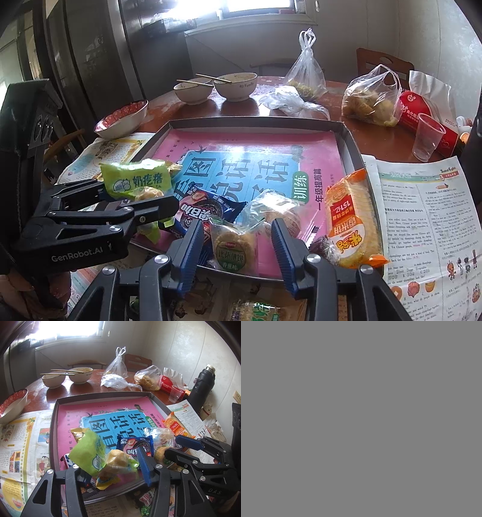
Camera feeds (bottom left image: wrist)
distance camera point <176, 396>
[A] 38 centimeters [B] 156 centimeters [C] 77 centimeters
[A]
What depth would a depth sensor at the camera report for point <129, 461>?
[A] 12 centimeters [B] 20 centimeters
[A]
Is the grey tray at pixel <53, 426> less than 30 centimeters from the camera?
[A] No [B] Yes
[B]
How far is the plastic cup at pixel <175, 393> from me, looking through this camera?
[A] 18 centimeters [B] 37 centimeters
[B]
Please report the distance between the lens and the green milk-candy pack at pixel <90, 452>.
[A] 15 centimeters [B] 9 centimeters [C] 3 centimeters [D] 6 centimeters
[B]
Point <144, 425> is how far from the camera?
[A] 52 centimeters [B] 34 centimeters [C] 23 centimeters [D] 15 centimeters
[C]
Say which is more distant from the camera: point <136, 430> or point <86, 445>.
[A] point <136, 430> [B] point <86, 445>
[A]
